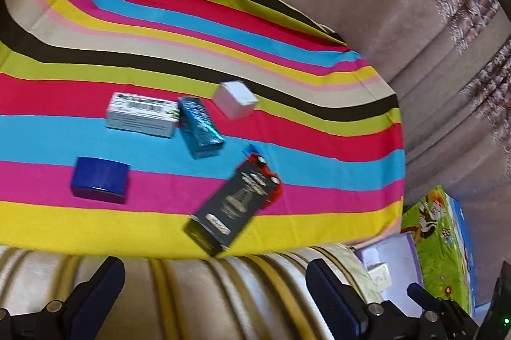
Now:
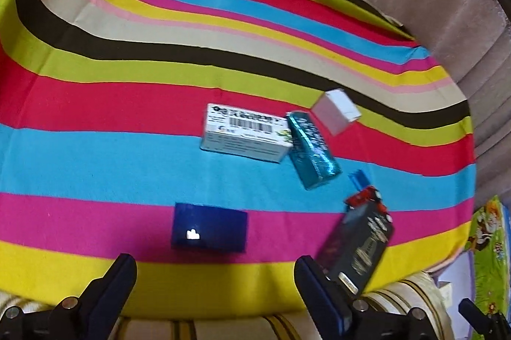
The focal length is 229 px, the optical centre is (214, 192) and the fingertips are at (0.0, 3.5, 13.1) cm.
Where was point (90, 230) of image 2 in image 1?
[19, 183]
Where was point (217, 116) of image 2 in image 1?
[119, 100]
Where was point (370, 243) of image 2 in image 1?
[244, 193]
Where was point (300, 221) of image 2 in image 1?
[185, 183]
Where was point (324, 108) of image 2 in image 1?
[222, 97]
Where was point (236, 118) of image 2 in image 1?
[133, 102]
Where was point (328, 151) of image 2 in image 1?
[212, 125]
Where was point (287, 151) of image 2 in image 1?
[175, 126]
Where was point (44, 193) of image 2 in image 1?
out of view
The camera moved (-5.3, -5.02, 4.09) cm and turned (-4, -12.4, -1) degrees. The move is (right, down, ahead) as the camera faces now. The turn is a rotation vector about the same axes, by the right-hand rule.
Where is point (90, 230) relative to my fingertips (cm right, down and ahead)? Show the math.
Match in image 1: (19, 183)
Lens distortion: too large to triangulate
Depth ≈ 14.5 cm
Right of the camera ≈ -8.8 cm
Down from the camera ≈ 2.7 cm
Offset = (right, down, depth) - fingertips = (-8.8, 2.7, 14.5) - (0.0, 3.5, 13.1) = (-8.8, -0.8, 1.4) cm
Between the fingers? no
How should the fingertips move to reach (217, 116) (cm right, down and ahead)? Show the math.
Match in image 1: (119, 100)
Lens distortion: too large to triangulate
Depth ≈ 17.5 cm
Right of the camera ≈ 0.3 cm
Down from the camera ≈ -6.1 cm
Offset = (right, down, depth) - fingertips = (0.3, -6.1, 17.5) - (0.0, 3.5, 13.1) = (0.3, -9.6, 4.4) cm
Between the fingers? no
